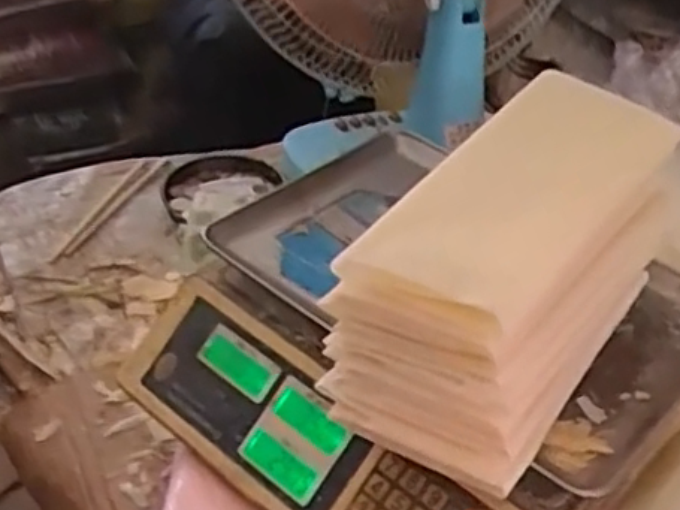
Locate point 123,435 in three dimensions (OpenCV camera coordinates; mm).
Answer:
(-174, 147, 720)

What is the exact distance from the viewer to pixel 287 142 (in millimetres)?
1099

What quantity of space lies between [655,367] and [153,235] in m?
0.558

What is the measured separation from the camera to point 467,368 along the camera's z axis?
1.510ft

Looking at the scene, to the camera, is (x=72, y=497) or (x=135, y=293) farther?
(x=135, y=293)

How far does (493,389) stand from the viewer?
1.489ft

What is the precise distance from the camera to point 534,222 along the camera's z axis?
0.493 m

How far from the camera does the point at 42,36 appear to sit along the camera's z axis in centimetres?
175.2

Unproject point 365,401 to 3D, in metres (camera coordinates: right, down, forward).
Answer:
(0.016, 0.086, 0.512)

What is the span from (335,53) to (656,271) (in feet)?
1.428

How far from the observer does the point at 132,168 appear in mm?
1059

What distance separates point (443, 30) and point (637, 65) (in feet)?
0.697

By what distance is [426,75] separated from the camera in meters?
0.928

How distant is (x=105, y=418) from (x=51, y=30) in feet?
3.966

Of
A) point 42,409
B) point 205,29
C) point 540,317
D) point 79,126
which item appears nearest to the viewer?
point 540,317

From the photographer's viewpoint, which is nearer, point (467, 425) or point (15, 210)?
point (467, 425)

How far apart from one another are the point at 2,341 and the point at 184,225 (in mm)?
217

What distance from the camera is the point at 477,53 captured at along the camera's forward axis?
0.889 m

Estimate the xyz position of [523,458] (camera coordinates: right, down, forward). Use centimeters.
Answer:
(10.3, 11.4, 47.9)

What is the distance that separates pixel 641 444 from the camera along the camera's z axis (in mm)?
523

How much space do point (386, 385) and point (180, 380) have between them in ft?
0.651

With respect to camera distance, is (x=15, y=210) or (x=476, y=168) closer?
(x=476, y=168)

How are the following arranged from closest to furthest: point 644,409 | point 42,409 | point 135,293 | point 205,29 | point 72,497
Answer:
point 644,409 → point 72,497 → point 42,409 → point 135,293 → point 205,29
